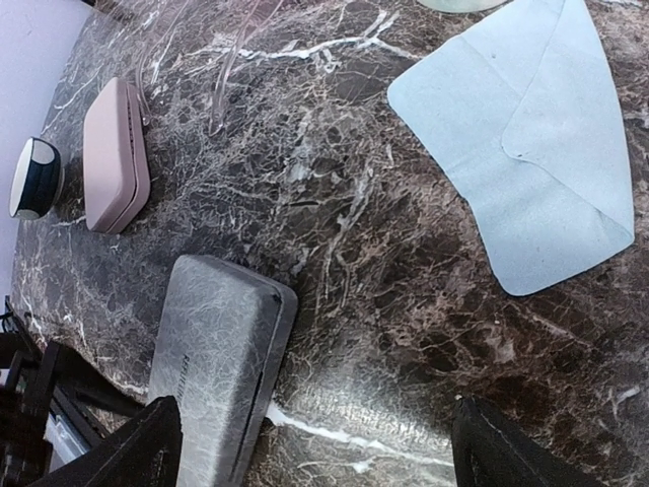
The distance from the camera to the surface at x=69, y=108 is 18 inches.
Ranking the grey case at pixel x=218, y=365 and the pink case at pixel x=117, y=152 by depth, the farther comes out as the pink case.
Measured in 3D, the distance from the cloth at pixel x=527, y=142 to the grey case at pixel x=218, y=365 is 7 inches.
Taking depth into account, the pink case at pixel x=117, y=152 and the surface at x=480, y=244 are 11 inches apart.
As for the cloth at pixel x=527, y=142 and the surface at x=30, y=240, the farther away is the surface at x=30, y=240.
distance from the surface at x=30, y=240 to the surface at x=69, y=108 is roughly 9 inches
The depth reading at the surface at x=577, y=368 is 4 inches.
